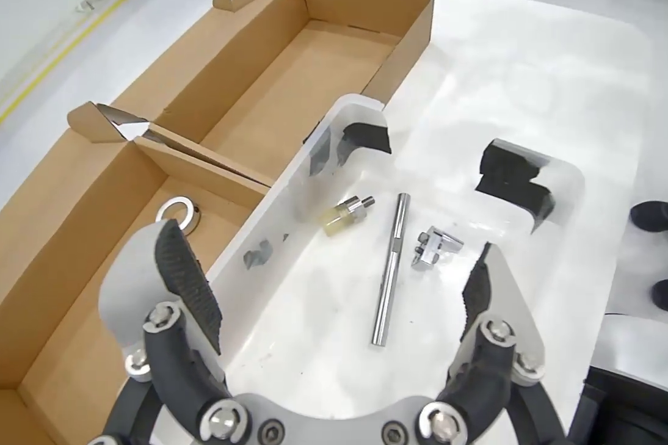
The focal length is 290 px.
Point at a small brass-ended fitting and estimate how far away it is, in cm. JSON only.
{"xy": [348, 212], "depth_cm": 29.2}
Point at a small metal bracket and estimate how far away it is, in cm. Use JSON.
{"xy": [435, 252], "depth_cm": 25.8}
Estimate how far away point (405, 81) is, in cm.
37.6
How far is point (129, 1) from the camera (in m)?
1.974
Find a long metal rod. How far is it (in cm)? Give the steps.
Location: (392, 267)
Endpoints: (377, 346), (404, 193)
Size in pixels = √((404 - 377)² + (346 - 193)²) = 155 px
True size ≈ 15.0 cm
Distance from the camera = focal length · true size / size in pixels = 290 · 15.0 / 155 = 28.1 cm
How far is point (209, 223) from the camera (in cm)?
33.9
